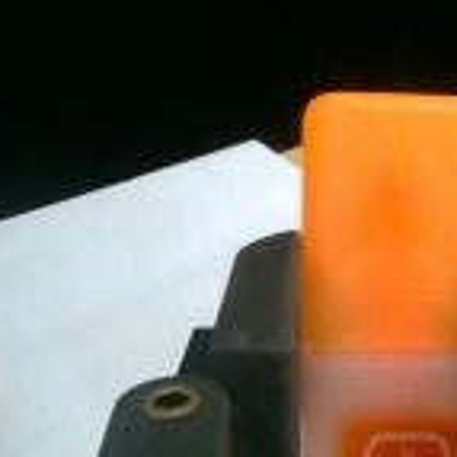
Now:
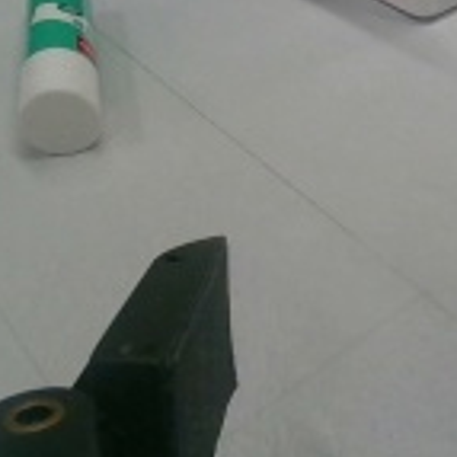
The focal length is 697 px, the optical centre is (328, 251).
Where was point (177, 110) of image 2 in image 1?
out of view
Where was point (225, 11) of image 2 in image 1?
out of view
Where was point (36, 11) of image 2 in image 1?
out of view
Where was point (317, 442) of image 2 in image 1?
out of view
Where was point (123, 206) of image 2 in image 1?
out of view
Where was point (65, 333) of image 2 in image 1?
out of view
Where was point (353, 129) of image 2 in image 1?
out of view
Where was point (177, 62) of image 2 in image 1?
out of view
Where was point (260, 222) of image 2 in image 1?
out of view
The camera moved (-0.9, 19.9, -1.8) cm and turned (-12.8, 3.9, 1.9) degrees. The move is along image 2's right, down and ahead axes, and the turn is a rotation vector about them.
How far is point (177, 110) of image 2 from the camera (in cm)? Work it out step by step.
Same point in image 1: out of view, so can't triangulate
Estimated depth ≈ 25.2 cm
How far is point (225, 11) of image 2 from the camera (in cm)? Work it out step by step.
Same point in image 1: out of view, so can't triangulate
Estimated depth ≈ 30.0 cm
